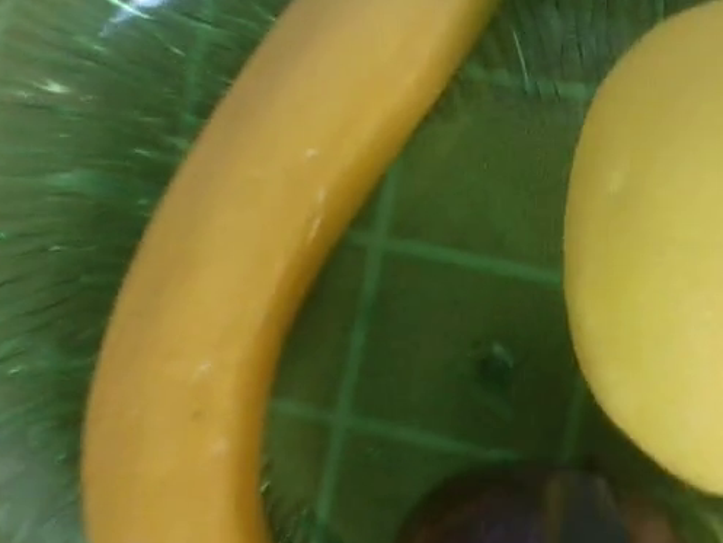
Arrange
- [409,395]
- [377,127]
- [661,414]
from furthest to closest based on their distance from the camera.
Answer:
[409,395], [377,127], [661,414]

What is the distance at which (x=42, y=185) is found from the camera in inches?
11.26

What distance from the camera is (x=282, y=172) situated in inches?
9.65

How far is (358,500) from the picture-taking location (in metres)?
0.280

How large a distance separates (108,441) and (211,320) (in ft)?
0.101

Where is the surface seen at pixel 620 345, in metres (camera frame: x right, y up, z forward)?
(0.040, -0.012, 0.204)

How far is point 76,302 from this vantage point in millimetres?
290

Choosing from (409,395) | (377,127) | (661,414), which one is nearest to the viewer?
(661,414)

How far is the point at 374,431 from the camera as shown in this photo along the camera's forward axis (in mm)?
280

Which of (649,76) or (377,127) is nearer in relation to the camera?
(649,76)

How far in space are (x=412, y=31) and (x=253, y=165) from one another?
0.039 meters

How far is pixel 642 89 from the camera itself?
0.696 ft

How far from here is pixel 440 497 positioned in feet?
0.764

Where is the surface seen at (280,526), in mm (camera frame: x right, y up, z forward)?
(-17, -54, 283)

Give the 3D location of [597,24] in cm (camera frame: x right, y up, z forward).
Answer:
(4.8, 5.0, 26.6)

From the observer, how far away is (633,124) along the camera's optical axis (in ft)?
0.688

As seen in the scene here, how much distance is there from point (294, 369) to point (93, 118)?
0.069 m

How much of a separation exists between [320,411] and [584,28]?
0.319ft

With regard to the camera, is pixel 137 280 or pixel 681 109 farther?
pixel 137 280

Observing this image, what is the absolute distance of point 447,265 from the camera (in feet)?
0.914

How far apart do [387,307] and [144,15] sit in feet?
0.261

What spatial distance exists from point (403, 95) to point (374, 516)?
3.59 inches

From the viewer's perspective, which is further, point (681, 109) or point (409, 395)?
point (409, 395)
